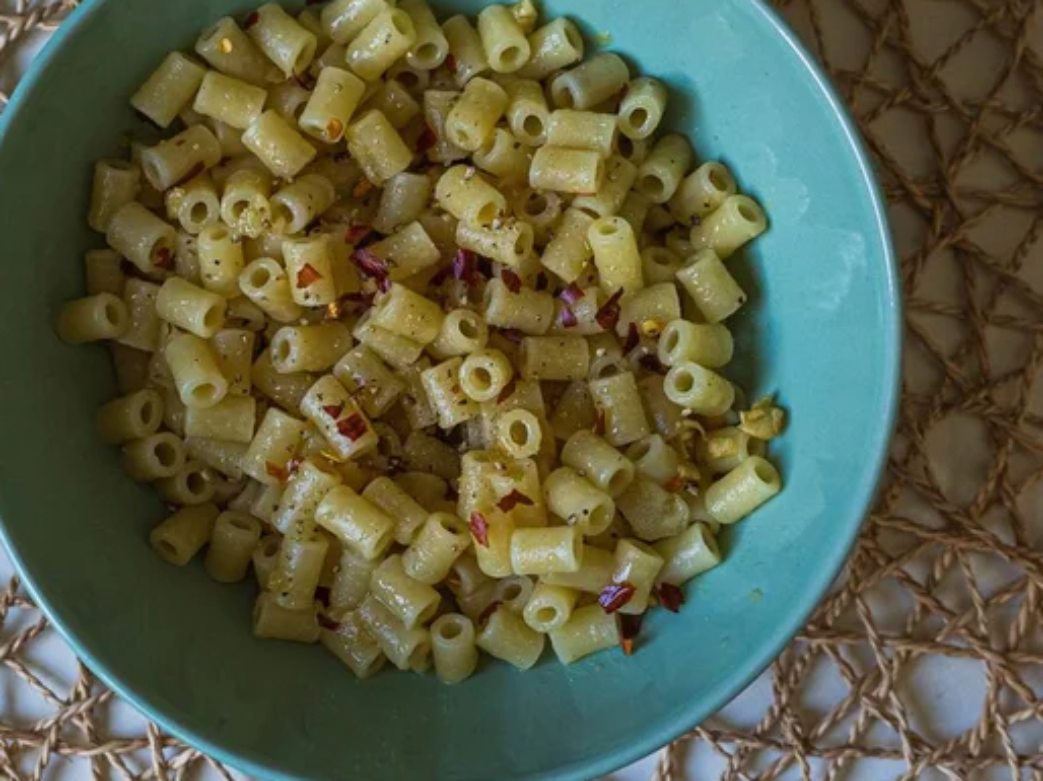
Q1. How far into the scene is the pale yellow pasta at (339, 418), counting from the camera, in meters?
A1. 0.343 meters

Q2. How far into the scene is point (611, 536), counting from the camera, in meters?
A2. 0.350 meters

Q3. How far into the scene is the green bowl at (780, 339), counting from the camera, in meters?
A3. 0.346 meters

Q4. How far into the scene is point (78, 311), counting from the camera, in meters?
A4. 0.347 meters

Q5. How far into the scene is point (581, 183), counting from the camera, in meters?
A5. 0.342 meters

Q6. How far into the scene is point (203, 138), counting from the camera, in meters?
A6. 0.353 meters

